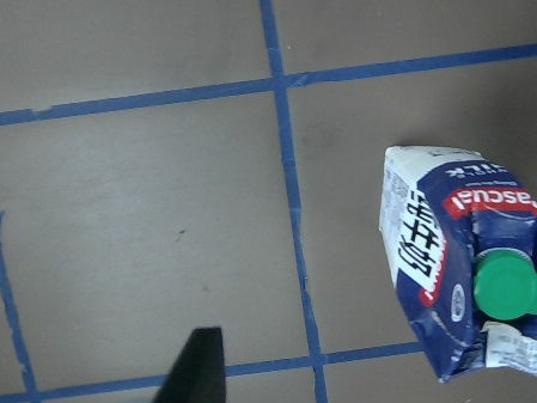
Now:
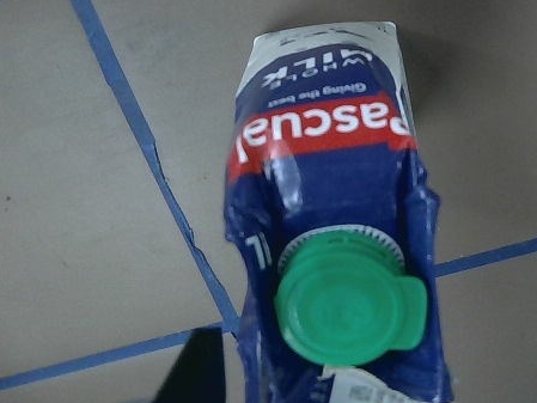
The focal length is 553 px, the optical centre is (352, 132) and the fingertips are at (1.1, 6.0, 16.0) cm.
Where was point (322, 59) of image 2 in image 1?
[482, 166]
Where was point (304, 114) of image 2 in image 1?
[488, 191]
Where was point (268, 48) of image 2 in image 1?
[419, 156]
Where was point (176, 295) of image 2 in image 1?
[277, 329]
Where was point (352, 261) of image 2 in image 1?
[517, 263]
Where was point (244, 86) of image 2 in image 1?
[424, 175]
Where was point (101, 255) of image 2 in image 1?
[233, 287]
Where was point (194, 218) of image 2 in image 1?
[311, 269]
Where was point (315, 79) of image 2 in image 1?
[486, 176]
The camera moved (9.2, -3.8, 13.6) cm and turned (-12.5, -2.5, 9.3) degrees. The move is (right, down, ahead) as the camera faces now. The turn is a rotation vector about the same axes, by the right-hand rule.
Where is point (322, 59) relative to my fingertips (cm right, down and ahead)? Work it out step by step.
Same point in image 1: (482, 166)
Lens distortion: small
Corrected for the turn = (482, 166) rotated by (12.5, 2.5, -9.3) degrees = (504, 21)
Disparity in x = 504 − 322 = 182 px
Pixels from centre = 504 − 352 = 152 px
Depth = (focal length × move right − pixels from centre × move ahead) ÷ disparity = (553 × 9.2 − 152 × 13.6) ÷ 182 = (5087.6 − 2067.2) ÷ 182 = 3020.4 ÷ 182 = 16.6 cm
Right of the camera = (x − centre x) × depth ÷ focal length = (322 − 352) × 16.6 ÷ 553 = -0.9 cm
Down from the camera = (y − centre y) × depth ÷ focal length = (59 − 132) × 16.6 ÷ 553 = -2.2 cm
Offset = (right, down, depth) − fingertips = (-0.9, -2.2, 16.6) − (1.1, 6.0, 16.0) = (-2.0, -8.2, 0.6) cm
Would the fingertips close on that exact spot? no
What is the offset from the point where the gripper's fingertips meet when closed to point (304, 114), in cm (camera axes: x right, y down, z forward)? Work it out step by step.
Same point in image 1: (488, 191)
Lens distortion: small
Corrected for the turn = (488, 191) rotated by (12.5, 2.5, -9.3) degrees = (513, 45)
Disparity in x = 513 − 304 = 209 px
Pixels from centre = 513 − 352 = 161 px
Depth = (focal length × move right − pixels from centre × move ahead) ÷ disparity = (553 × 9.2 − 161 × 13.6) ÷ 209 = (5087.6 − 2189.6) ÷ 209 = 2898 ÷ 209 = 13.9 cm
Right of the camera = (x − centre x) × depth ÷ focal length = (304 − 352) × 13.9 ÷ 553 = -1.2 cm
Down from the camera = (y − centre y) × depth ÷ focal length = (114 − 132) × 13.9 ÷ 553 = -0.5 cm
Offset = (right, down, depth) − fingertips = (-1.2, -0.5, 13.9) − (1.1, 6.0, 16.0) = (-2.3, -6.5, -2.1) cm
Would the fingertips close on that exact spot? no
